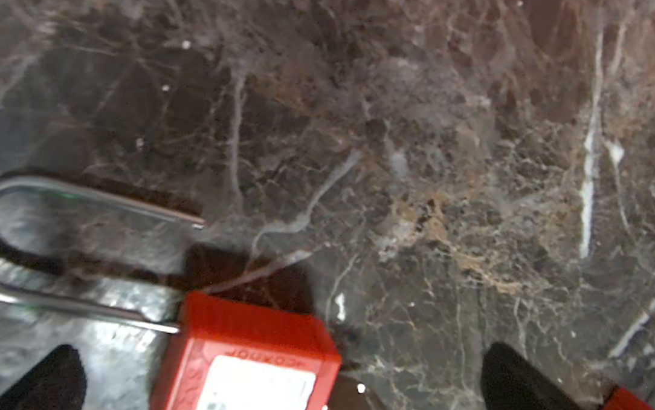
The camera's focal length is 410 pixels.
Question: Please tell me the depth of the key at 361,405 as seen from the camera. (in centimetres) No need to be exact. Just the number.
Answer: 15

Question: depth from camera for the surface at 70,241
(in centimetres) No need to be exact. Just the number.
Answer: 11

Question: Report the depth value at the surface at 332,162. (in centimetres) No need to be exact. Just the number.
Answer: 13

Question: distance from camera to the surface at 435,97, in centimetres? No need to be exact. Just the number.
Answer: 14

